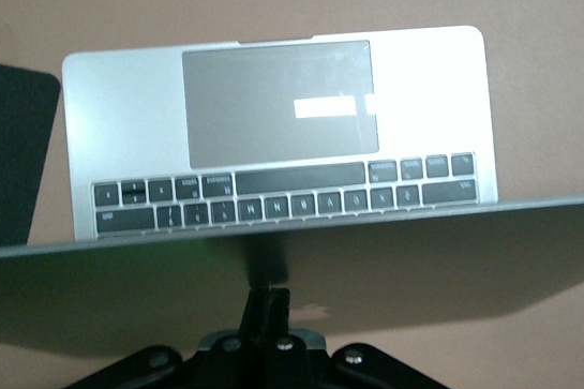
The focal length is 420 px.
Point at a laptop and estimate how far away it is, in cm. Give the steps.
Position in the image: (355, 128)
Edge pixels: (68, 150), (490, 119)
Size in pixels = √((490 - 68)² + (150 - 119)²) = 423 px
Actual size ≈ 30.4 cm
Depth = focal length · actual size / size in pixels = 420 · 30.4 / 423 = 30.2 cm
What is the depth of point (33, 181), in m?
0.295
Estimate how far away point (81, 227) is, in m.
0.290
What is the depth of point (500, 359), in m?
0.303
